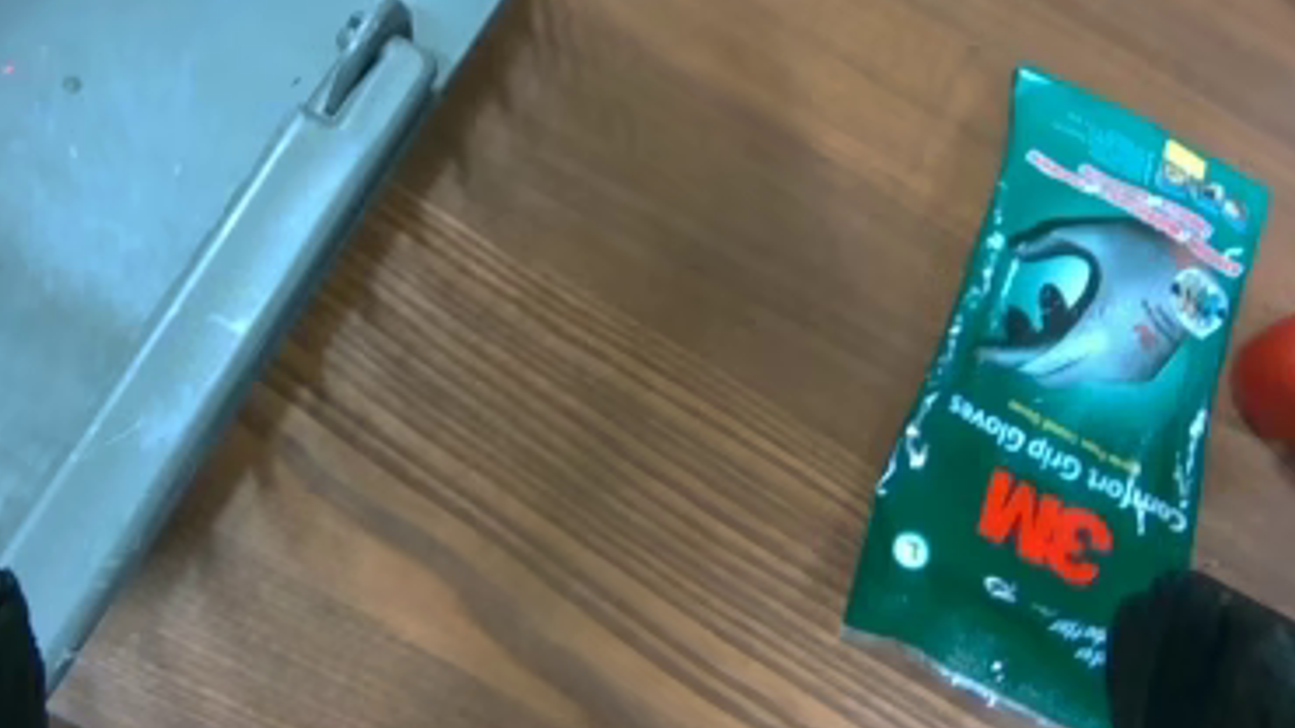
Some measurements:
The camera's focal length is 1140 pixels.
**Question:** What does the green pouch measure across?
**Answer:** About 12.6 cm.

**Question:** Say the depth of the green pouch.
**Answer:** It's about 47.3 cm away.

